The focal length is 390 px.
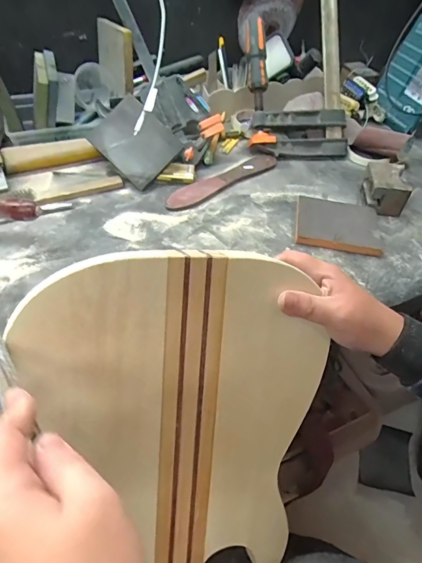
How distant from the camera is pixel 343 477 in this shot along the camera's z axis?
1103 mm

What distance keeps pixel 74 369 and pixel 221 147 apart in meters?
0.511

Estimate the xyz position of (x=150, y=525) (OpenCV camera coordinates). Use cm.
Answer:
(-6.1, 24.5, 39.7)

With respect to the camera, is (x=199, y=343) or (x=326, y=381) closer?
(x=199, y=343)

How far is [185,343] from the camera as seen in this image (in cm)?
36.9

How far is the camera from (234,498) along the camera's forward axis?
1.455ft

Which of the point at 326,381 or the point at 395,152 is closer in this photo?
the point at 395,152

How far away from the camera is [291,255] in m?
0.418

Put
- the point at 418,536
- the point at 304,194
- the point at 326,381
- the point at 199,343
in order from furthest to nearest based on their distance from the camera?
the point at 418,536 → the point at 326,381 → the point at 304,194 → the point at 199,343

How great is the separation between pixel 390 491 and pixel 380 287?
82.2cm

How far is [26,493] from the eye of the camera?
0.202m

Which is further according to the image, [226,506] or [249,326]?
[226,506]

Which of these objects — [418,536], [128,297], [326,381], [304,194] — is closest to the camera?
[128,297]

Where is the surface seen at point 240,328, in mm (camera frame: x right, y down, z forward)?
(29, 46, 389)

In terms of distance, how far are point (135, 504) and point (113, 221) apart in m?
0.358

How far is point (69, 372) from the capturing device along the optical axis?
331mm

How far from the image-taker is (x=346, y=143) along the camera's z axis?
27.88 inches

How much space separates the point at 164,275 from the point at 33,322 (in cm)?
11.1

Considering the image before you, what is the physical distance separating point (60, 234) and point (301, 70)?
58.1cm

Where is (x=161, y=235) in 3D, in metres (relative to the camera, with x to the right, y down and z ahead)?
(-0.070, -0.065, 0.555)

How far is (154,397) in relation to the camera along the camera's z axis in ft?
1.198

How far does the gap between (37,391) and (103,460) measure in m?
0.093

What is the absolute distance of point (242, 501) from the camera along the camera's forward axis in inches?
17.60
